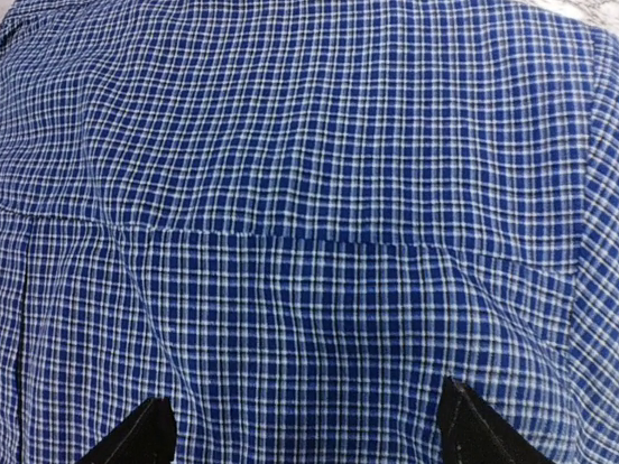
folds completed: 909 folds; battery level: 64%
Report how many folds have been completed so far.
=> 909 folds
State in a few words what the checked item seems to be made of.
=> Thin woven fabric
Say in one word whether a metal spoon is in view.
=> No
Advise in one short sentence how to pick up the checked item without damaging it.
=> Pinch a fold gently and lift slowly so the cloth doesn't snag or tear.
Quick one: depth of point (130, 378) in cm? Number only.
=> 12.9
What's the distance to the shoulder yoke at (315, 182) from the camera position in cm? Number only.
=> 13.9
I want to know how far point (388, 443) is from the camera. Answer in cm. Number only.
=> 11.5
